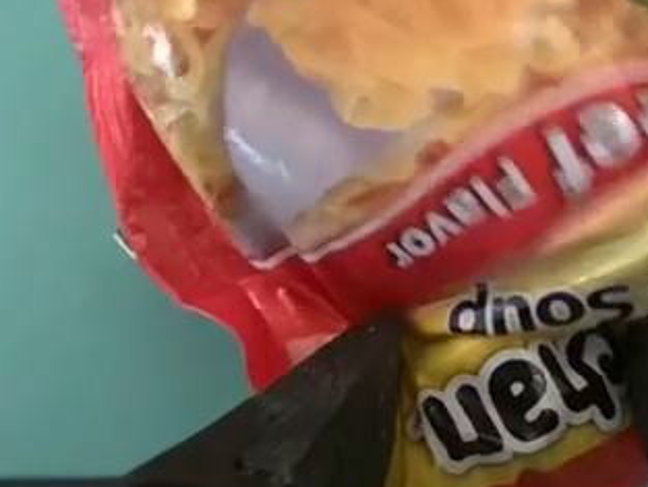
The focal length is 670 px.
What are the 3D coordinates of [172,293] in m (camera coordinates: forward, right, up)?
(0.109, -0.022, -0.008)

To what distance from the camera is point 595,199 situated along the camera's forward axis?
0.265ft

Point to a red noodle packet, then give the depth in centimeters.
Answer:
[572,156], 7.9 centimeters

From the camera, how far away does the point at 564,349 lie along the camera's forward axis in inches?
3.56

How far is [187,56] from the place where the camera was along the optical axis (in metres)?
0.091

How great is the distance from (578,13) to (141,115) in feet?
0.213

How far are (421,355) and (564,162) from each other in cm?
3.4

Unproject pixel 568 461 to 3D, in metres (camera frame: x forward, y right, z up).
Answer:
(0.094, 0.036, -0.032)

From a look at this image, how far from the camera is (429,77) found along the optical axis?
0.082 m

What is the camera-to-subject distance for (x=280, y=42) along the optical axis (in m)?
0.087

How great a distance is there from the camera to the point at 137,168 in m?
0.109

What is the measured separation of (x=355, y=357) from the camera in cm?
8.8

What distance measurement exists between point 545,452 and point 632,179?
4.1cm

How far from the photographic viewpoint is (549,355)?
9.0 centimetres

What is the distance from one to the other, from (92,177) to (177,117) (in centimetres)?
6.4
